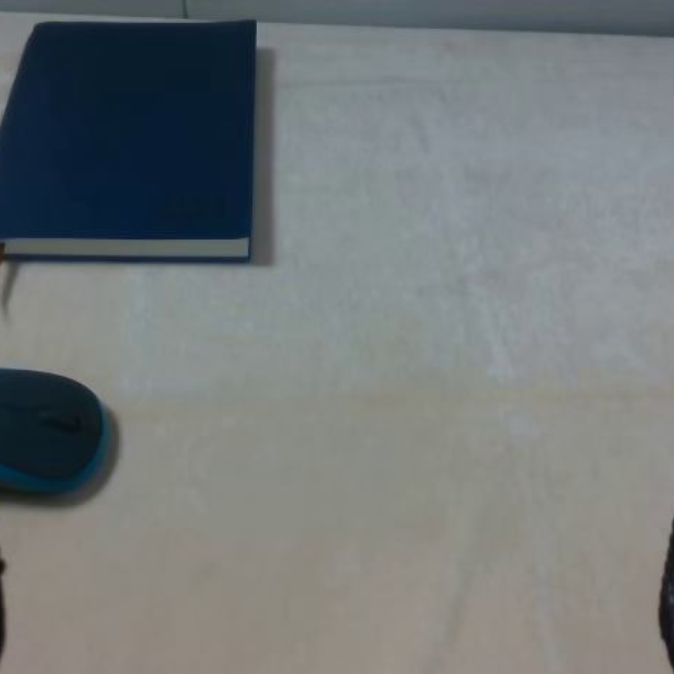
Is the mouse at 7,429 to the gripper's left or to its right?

Left.

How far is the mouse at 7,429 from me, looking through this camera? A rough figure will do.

Roughly 0.38 m.

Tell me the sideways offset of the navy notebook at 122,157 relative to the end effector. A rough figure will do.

Left: 0.11 m.

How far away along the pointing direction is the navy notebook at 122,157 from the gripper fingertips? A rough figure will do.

Roughly 0.42 m.

